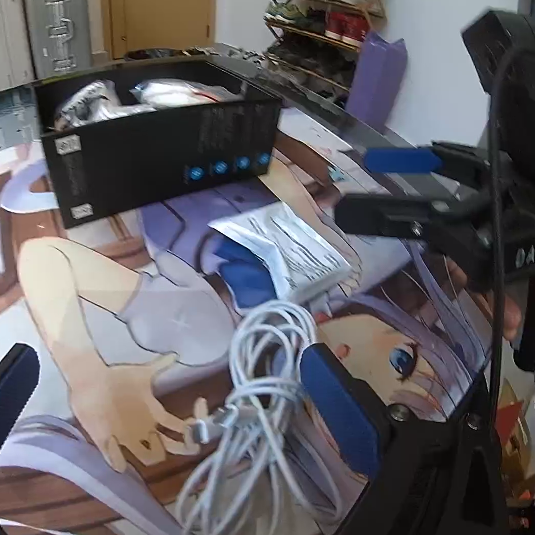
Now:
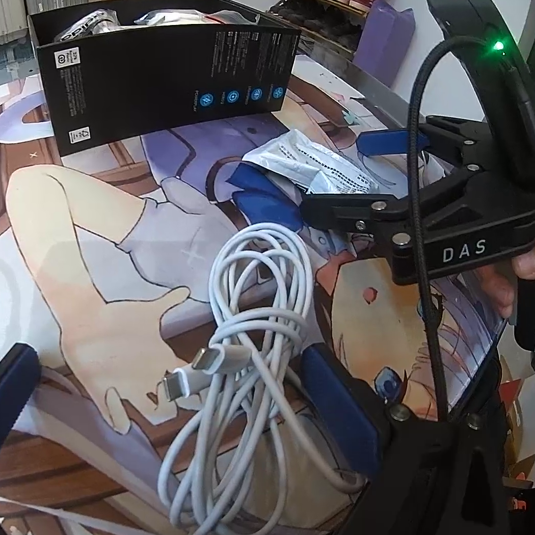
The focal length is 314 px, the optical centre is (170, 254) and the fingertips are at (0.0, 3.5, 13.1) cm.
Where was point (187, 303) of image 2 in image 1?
[176, 367]
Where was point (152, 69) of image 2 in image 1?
[145, 151]
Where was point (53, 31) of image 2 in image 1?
[55, 101]
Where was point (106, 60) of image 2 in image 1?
[104, 147]
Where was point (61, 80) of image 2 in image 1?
[63, 164]
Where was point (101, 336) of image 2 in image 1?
[103, 393]
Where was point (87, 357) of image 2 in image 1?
[92, 411]
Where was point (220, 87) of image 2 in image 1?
[209, 160]
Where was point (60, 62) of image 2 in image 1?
[61, 148]
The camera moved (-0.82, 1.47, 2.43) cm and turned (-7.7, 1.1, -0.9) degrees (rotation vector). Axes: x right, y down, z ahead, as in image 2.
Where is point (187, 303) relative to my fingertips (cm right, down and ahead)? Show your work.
Same point in image 1: (176, 367)
Lens distortion: small
Without the rotation = (176, 367) rotated by (7.7, -1.1, 0.9) degrees = (168, 321)
Disparity in x = 168 - 187 = -19 px
Pixels from centre = 168 - 170 = -2 px
Depth = (focal length · move right - pixels from centre · move ahead) / disparity = (314 · (-0.82) - (-2) · 2.43) / (-19) = (-257.48 - (-4.86)) / (-19) = -252.62 / (-19) = 13.3 cm
Right of the camera = (x - centre x) · depth / focal length = (187 - 170) · 13.3 / 314 = 0.7 cm
Down from the camera = (y - centre y) · depth / focal length = (303 - 254) · 13.3 / 314 = 2.1 cm
From the fingertips = (right, down, depth) - fingertips = (0.7, 2.1, 13.3) - (0.0, 3.5, 13.1) = (0.7, -1.4, 0.2) cm
Would the fingertips close on that exact spot? maybe
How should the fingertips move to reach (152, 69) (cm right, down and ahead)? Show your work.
Same point in image 1: (145, 151)
Lens distortion: too large to triangulate
Depth by eye ≈ 15.9 cm
Right of the camera ≈ -1.1 cm
Down from the camera ≈ -10.7 cm
From the fingertips = (right, down, depth) - fingertips = (-1.1, -10.7, 15.9) - (0.0, 3.5, 13.1) = (-1.1, -14.2, 2.8) cm
Would the fingertips close on that exact spot? no
